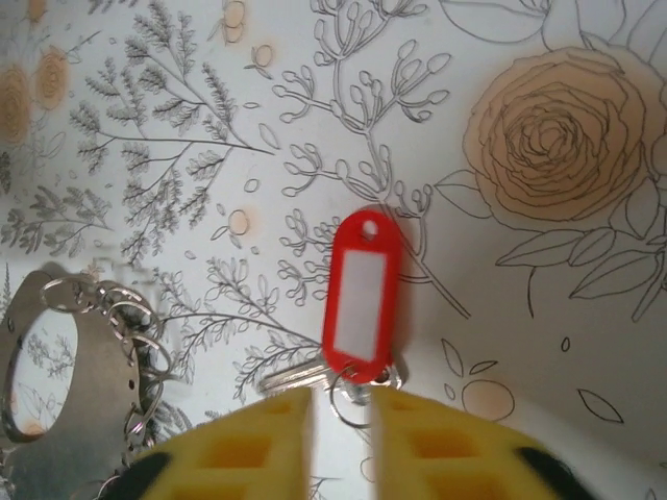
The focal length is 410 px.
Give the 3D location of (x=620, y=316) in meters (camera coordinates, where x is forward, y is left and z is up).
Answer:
(0.087, -0.062, -0.014)

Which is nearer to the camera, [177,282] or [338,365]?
[338,365]

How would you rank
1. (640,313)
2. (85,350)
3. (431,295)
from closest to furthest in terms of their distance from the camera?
1. (640,313)
2. (431,295)
3. (85,350)

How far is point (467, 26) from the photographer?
0.325 feet

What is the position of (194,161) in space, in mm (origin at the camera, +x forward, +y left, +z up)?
(150, 52, 32)

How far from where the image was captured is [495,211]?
0.099 m

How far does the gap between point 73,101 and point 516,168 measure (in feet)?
0.640

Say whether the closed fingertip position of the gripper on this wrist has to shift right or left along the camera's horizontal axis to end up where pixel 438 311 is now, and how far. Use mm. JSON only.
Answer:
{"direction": "right", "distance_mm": 26}

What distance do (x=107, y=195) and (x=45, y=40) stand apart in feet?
0.294

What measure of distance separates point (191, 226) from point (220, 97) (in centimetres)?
4.8

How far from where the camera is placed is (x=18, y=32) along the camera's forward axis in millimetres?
208

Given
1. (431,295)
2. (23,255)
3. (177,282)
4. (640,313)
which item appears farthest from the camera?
(23,255)

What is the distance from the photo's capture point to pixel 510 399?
0.100 m

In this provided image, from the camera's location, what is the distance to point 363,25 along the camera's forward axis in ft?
0.369

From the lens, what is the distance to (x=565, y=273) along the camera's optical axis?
0.092m

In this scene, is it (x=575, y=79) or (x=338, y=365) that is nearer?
(x=575, y=79)

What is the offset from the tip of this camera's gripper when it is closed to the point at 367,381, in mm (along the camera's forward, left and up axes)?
(21, -7, -2)

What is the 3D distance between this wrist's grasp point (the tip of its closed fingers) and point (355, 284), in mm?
34

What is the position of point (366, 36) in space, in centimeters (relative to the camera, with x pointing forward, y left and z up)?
(11.2, -0.8, 5.9)

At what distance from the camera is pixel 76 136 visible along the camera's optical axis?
188mm

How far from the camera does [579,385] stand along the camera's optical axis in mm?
92

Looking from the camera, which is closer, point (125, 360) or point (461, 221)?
point (461, 221)

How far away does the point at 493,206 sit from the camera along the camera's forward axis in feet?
0.325

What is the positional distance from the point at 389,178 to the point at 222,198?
0.063 m

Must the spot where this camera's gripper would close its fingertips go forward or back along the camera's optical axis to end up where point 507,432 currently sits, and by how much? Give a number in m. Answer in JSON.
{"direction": "back", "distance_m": 0.025}

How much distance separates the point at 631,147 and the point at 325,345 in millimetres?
89

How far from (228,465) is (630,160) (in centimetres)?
10.0
